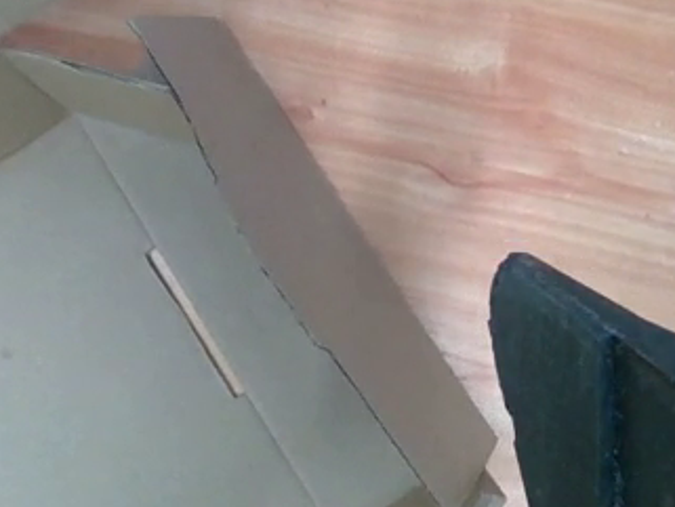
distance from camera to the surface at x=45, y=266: 32.0cm.
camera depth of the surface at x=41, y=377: 32.0cm.
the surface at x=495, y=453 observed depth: 31.9cm.
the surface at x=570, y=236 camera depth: 32.1cm.
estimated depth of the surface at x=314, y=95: 32.2cm.
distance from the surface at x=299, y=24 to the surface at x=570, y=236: 12.1cm.
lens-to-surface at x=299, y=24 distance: 32.3cm.
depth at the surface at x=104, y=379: 32.0cm.
